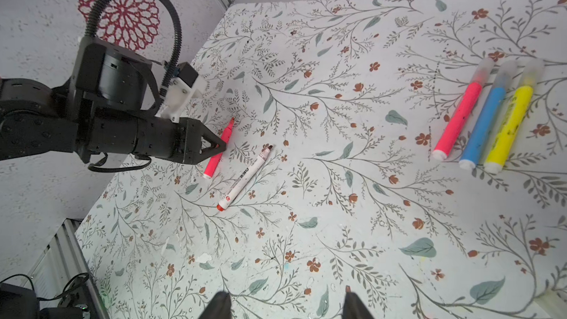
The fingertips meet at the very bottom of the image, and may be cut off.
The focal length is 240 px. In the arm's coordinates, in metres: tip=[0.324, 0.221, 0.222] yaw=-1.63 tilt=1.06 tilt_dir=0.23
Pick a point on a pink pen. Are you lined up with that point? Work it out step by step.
Pink pen: pixel (445, 145)
Where the gripper would land if lowered vertically: (371, 311)
Offset right in the image ~ 0.111 m
Offset up in the image ~ 0.153 m
Image right, in the arm's axes = (cos(yaw), sin(yaw)) = (cos(-1.63), sin(-1.63)) = (-0.059, -0.998)
Image up, in the arm's axes = (-sin(yaw), cos(yaw)) = (0.998, -0.059)
Move = offset right * image right + offset up * image up = 0.111 * (-0.059, -0.998) + 0.153 * (0.998, -0.059) = (0.146, -0.120) m
New position = tip + move = (0.324, 0.221) + (0.146, -0.120) = (0.470, 0.101) m
Distance to move = sqrt(0.146**2 + (-0.120)**2) = 0.189 m
Lined up (within 0.02 m)? 0.189 >= 0.02, so no
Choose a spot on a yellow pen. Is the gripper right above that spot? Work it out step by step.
Yellow pen: pixel (519, 105)
Where the gripper would land if lowered vertically: (371, 311)
Offset right in the image ~ 0.187 m
Offset up in the image ~ 0.176 m
Image right, in the arm's axes = (cos(yaw), sin(yaw)) = (cos(-1.63), sin(-1.63)) = (-0.059, -0.998)
Image up, in the arm's axes = (-sin(yaw), cos(yaw)) = (0.998, -0.059)
Move = offset right * image right + offset up * image up = 0.187 * (-0.059, -0.998) + 0.176 * (0.998, -0.059) = (0.165, -0.197) m
New position = tip + move = (0.324, 0.221) + (0.165, -0.197) = (0.489, 0.024) m
Distance to move = sqrt(0.165**2 + (-0.197)**2) = 0.257 m
Lined up (within 0.02 m)? 0.257 >= 0.02, so no
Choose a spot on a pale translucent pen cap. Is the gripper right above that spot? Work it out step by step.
Pale translucent pen cap: pixel (533, 70)
Where the gripper would land if lowered vertically: (371, 311)
Offset right in the image ~ 0.216 m
Offset up in the image ~ 0.214 m
Image right, in the arm's axes = (cos(yaw), sin(yaw)) = (cos(-1.63), sin(-1.63)) = (-0.059, -0.998)
Image up, in the arm's axes = (-sin(yaw), cos(yaw)) = (0.998, -0.059)
Move = offset right * image right + offset up * image up = 0.216 * (-0.059, -0.998) + 0.214 * (0.998, -0.059) = (0.201, -0.228) m
New position = tip + move = (0.324, 0.221) + (0.201, -0.228) = (0.525, -0.007) m
Distance to move = sqrt(0.201**2 + (-0.228)**2) = 0.304 m
Lined up (within 0.02 m)? 0.304 >= 0.02, so no
